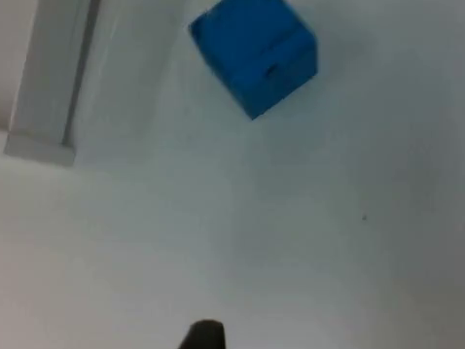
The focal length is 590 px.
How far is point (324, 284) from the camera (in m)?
0.325
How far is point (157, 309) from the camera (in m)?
0.332
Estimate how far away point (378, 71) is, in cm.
34.4
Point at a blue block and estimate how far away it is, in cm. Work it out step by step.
Location: (253, 39)
Opposite edges: (217, 75), (297, 16)
Span in the image = sqrt((297 - 217)**2 + (75 - 16)**2) = 99 px
Real span ~ 5.1 cm
Depth = focal length * real span / span in the image = 590 * 5.1 / 99 = 30.4 cm
